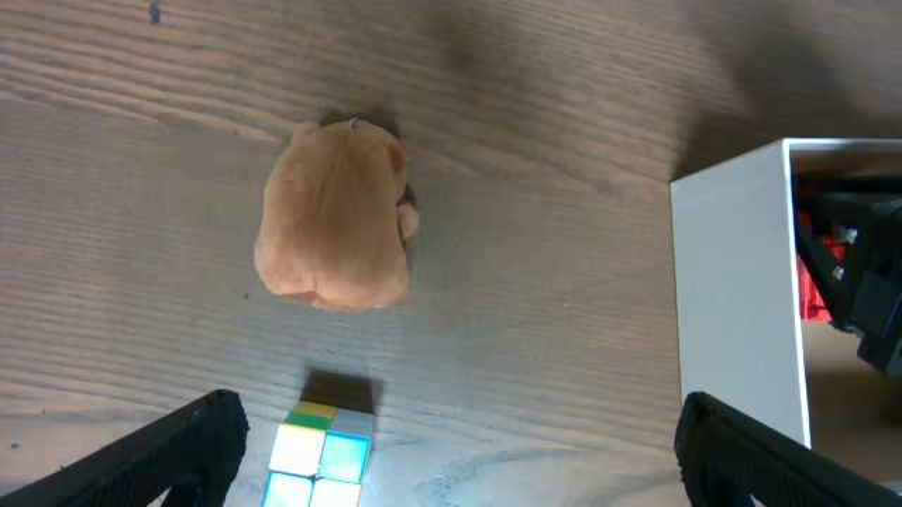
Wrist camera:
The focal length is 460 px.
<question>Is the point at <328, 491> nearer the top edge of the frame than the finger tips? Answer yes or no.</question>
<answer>no</answer>
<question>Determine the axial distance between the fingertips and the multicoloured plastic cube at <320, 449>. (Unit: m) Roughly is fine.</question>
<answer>0.11 meters</answer>
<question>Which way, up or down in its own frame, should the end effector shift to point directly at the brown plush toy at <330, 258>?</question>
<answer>down</answer>
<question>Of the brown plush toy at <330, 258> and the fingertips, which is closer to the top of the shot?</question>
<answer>the brown plush toy at <330, 258></answer>
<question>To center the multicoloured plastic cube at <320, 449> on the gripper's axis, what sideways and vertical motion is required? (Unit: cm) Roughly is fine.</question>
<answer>left 7 centimeters / down 14 centimeters</answer>
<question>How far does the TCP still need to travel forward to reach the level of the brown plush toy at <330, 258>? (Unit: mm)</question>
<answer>133 millimeters</answer>
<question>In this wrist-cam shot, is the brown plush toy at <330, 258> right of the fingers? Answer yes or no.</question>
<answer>no</answer>
